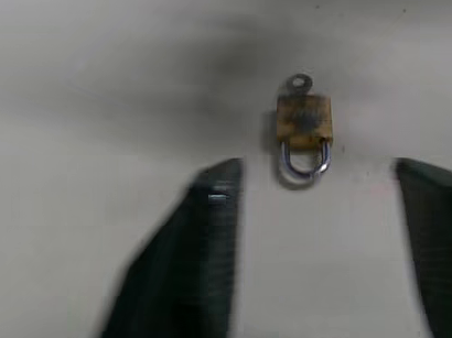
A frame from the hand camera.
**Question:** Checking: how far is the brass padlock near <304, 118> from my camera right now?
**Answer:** 17.7 cm.

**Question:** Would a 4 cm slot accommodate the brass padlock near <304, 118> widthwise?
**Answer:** Yes.

